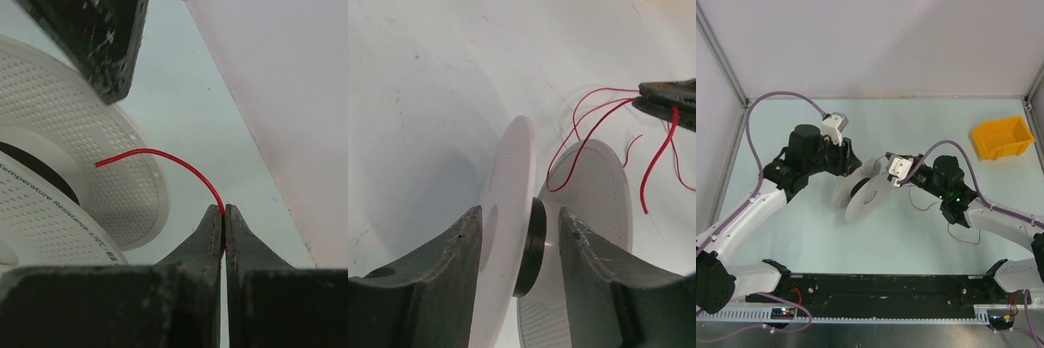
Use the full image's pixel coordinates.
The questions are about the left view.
<question>Camera-to-spot at [282, 43] range, in inches? Format: JSON</question>
<answer>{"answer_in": 22.9}</answer>
<question>Camera-to-spot at [324, 155] range, in inches? Format: JSON</question>
<answer>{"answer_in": 21.3}</answer>
<question>Camera-to-spot at [260, 62] range, in inches? Format: JSON</question>
<answer>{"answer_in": 24.5}</answer>
<question>Camera-to-spot at [142, 130] range, in inches? Format: JSON</question>
<answer>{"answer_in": 18.2}</answer>
<question>Camera-to-spot at [239, 223] range, in inches? Format: JSON</question>
<answer>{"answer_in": 4.4}</answer>
<question>Camera-to-spot at [277, 79] range, in inches? Format: JSON</question>
<answer>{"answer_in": 23.5}</answer>
<question>how far the spot at [324, 155] from the spot at [239, 196]
Answer in inches. Format: JSON</question>
<answer>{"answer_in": 7.2}</answer>
